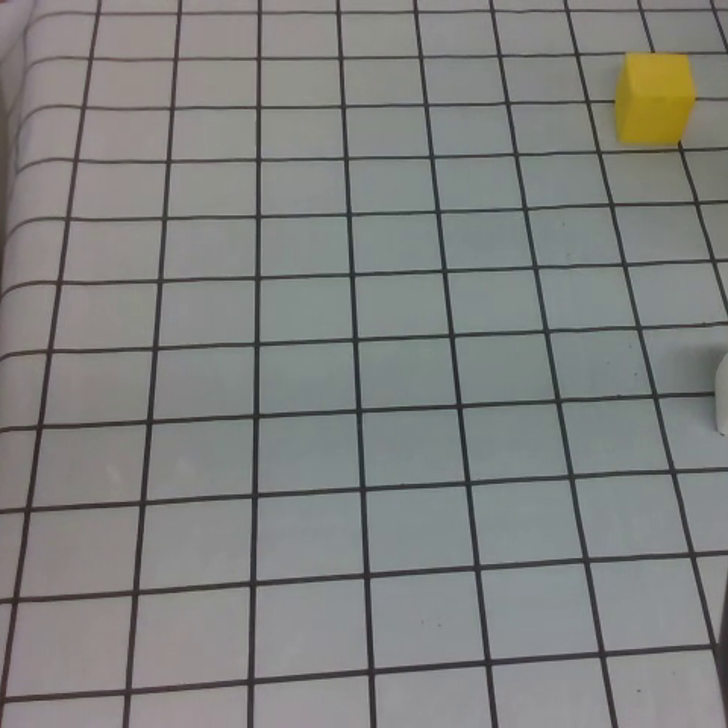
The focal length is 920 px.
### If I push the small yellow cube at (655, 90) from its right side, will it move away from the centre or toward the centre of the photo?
Toward the centre.

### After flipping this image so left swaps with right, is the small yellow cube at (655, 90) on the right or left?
Left.

